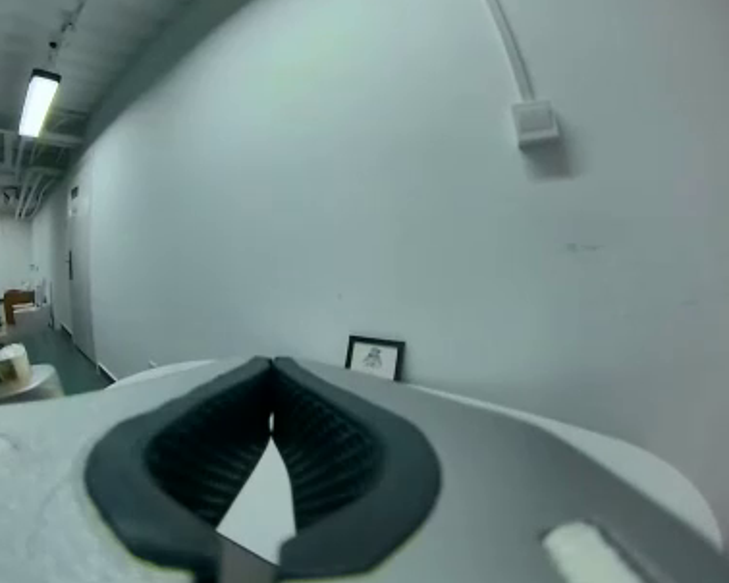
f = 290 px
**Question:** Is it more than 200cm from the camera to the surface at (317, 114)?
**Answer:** no

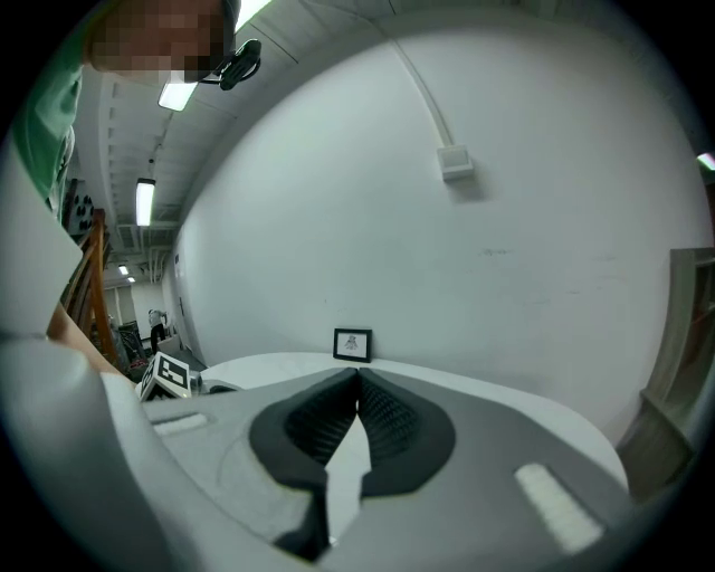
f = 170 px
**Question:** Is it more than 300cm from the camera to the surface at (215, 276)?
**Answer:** no

